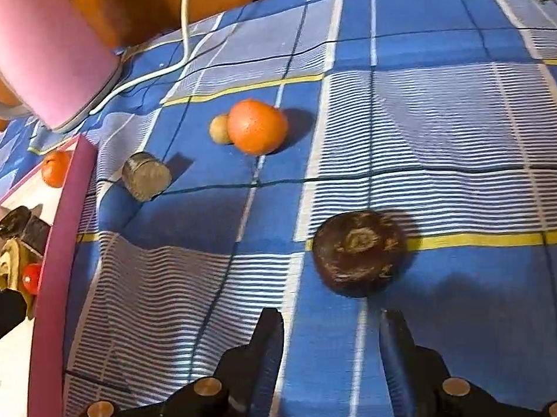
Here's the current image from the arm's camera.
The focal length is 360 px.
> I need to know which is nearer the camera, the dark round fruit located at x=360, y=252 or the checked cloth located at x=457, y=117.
dark round fruit
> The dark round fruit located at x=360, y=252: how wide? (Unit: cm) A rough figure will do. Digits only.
5
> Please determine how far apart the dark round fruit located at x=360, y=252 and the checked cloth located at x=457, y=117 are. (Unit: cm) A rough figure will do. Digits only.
12
